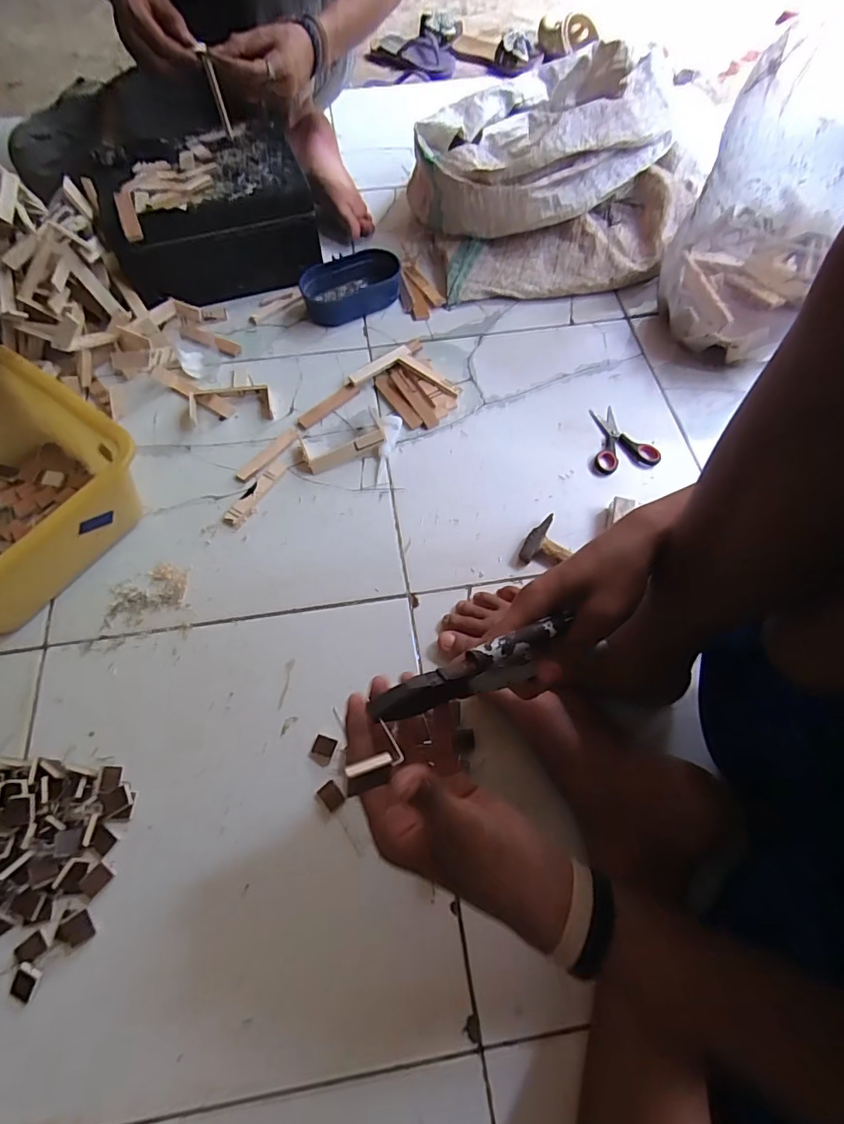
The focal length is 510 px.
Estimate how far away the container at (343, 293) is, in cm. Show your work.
Opposite edges: (303, 300), (400, 266)
Real size ≈ 15.7 cm
Apparent size = √((400 - 303)² + (300 - 266)²) = 103 px
Distance from the camera = focal length · real size / apparent size = 510 · 15.7 / 103 = 77.7 cm
